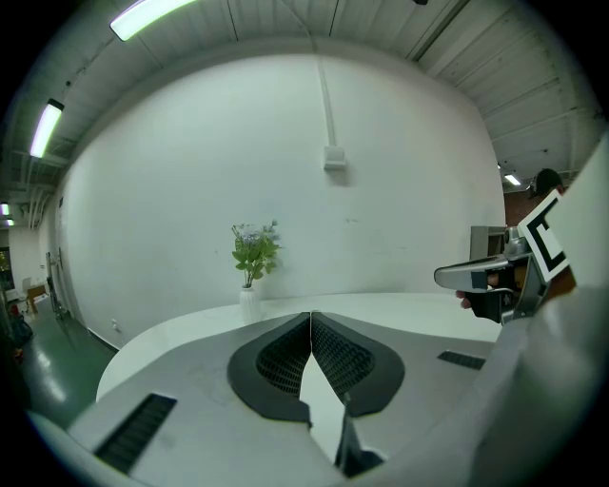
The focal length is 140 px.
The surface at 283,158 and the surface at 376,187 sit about 415 millimeters from each other.
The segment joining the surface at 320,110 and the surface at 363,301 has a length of 843 millimeters.
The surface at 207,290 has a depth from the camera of 539 millimeters.
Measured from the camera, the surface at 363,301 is 503 millimeters away.
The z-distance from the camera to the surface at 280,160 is 527 millimeters.
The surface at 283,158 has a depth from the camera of 528 millimeters.
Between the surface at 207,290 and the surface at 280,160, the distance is 631 millimeters.
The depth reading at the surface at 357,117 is 537 millimeters.
